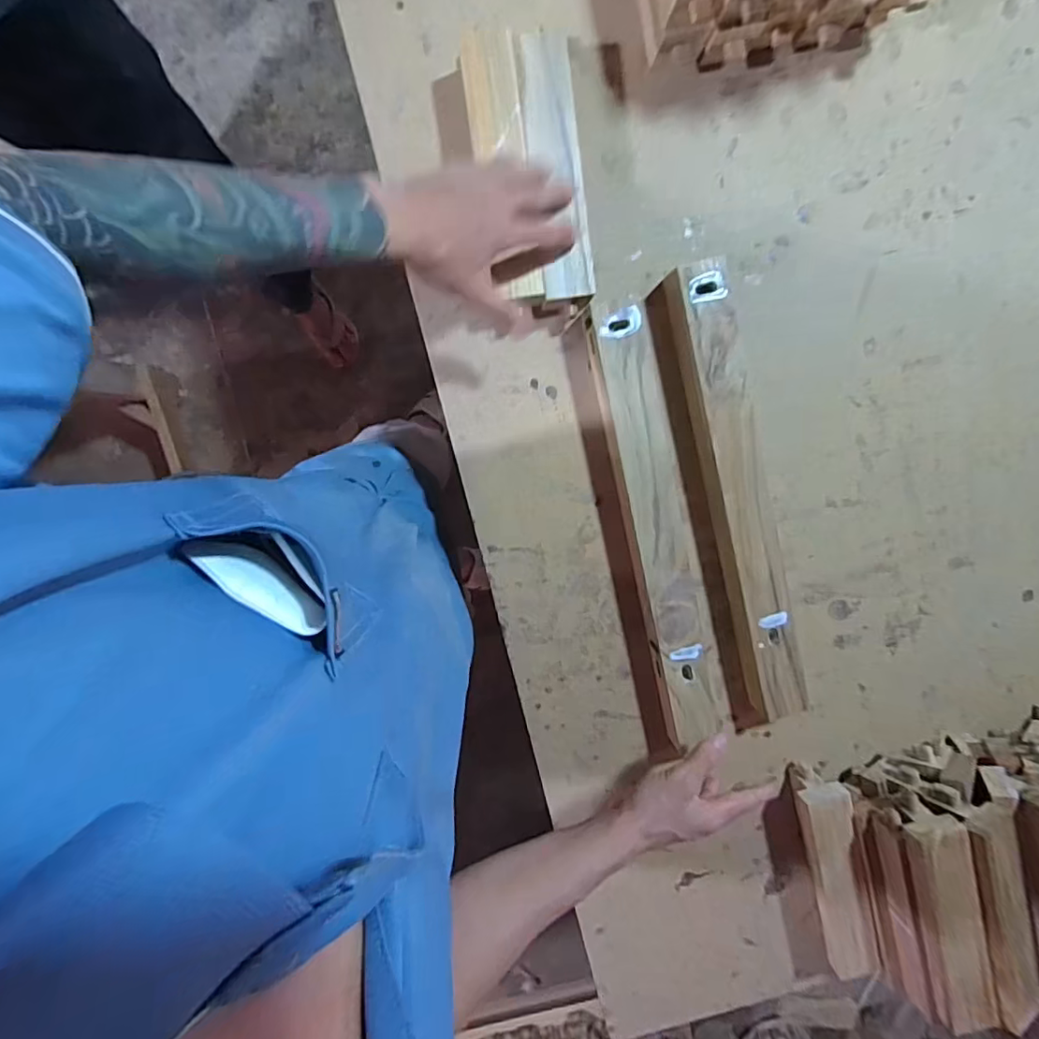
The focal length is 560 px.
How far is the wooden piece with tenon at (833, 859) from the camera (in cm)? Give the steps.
Endpoints: (808, 767), (854, 979)
True size ≈ 23.8 cm
Size in the image = sqrt((854 - 808)^2 + (979 - 767)^2) = 217 px
Depth = focal length * true size / size in the image = 560 * 23.8 / 217 = 61.4 cm
